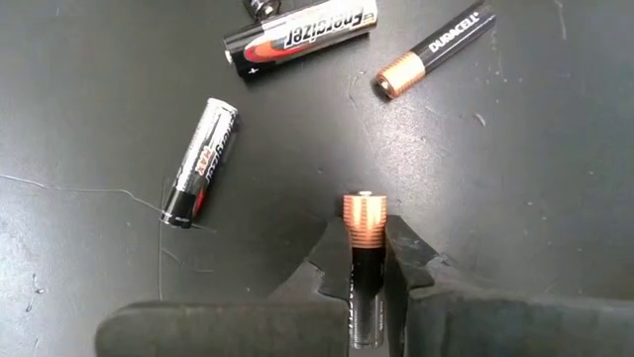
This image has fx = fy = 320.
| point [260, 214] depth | 0.10 meters |
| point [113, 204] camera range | 0.10 meters |
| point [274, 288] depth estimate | 0.10 meters |
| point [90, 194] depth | 0.10 meters |
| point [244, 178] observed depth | 0.10 meters |
